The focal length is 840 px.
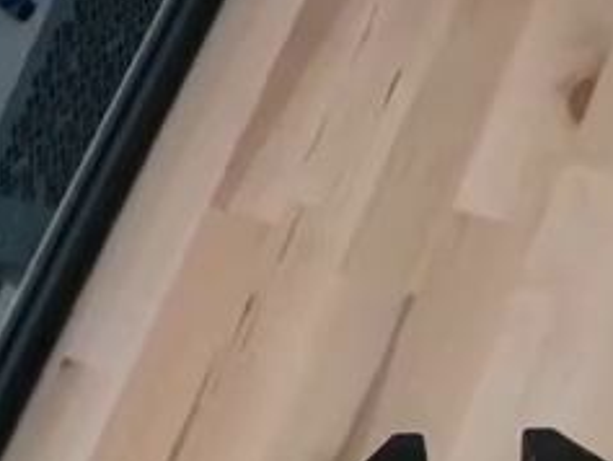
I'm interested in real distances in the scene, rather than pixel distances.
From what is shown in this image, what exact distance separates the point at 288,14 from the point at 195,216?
12.8cm

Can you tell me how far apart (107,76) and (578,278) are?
0.606 meters

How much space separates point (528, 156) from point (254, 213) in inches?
5.70

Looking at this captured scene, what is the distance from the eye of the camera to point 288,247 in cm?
43.3

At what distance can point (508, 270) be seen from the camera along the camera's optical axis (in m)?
0.378

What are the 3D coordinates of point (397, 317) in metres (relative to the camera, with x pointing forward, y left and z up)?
(0.392, -0.043, -0.041)

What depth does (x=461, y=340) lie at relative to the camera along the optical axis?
1.227 feet

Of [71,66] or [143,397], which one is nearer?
[143,397]

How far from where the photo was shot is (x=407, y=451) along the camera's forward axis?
9.4cm

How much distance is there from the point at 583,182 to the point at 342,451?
166 mm

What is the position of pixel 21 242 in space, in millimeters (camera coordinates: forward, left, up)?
(818, 263, -14)

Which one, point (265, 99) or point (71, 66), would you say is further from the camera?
point (71, 66)

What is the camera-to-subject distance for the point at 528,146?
0.399m

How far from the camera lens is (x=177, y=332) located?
440 millimetres

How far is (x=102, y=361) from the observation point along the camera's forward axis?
453 mm

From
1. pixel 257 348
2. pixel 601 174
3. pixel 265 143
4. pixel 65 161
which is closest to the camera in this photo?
pixel 601 174

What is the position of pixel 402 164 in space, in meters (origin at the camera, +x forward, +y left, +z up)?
(0.424, -0.049, 0.032)

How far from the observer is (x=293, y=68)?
476 millimetres

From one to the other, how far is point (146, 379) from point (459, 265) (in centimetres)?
17.2

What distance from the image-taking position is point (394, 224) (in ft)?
1.353

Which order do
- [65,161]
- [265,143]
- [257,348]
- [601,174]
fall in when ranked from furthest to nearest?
[65,161] → [265,143] → [257,348] → [601,174]

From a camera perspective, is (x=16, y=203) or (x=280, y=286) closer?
(x=280, y=286)

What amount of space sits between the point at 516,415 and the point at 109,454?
208mm
